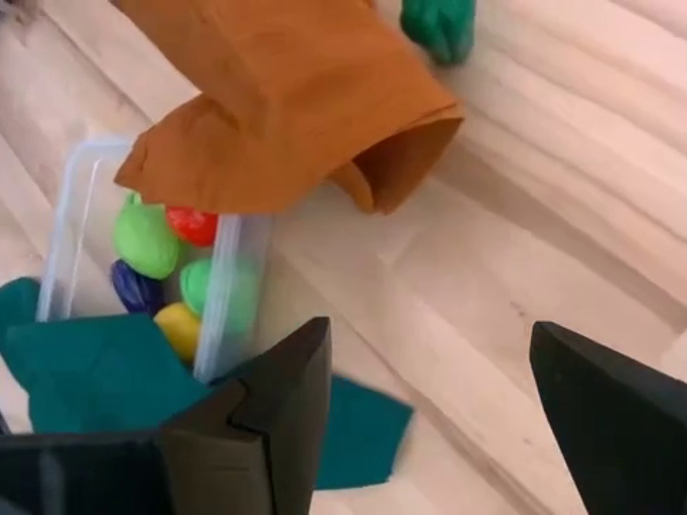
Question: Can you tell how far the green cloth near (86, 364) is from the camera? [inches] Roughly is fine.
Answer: ~13 inches

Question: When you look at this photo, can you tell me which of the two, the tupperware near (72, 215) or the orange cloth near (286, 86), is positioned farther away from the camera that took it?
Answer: The tupperware

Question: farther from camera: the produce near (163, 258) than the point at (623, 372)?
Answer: Yes

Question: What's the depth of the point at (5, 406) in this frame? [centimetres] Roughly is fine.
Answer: ~50 centimetres

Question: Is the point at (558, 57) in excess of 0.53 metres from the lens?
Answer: No

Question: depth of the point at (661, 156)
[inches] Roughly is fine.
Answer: ~10 inches

